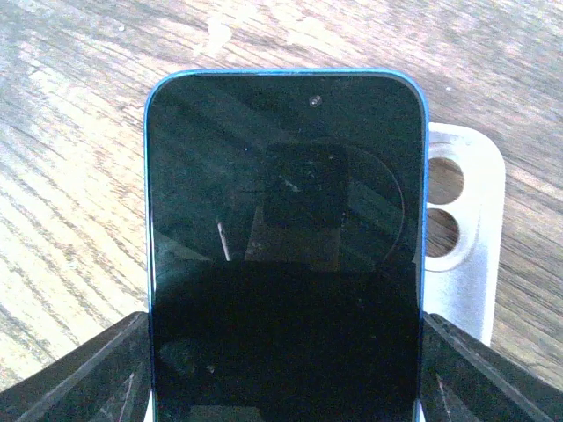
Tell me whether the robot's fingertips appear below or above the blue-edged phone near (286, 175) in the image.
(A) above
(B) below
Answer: B
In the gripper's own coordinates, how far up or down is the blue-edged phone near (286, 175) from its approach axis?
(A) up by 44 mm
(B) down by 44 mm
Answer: A
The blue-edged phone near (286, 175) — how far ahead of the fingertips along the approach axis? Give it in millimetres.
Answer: 8 mm
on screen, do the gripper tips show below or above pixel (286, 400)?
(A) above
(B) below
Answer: A
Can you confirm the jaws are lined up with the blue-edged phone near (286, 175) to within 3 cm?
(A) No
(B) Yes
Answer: A
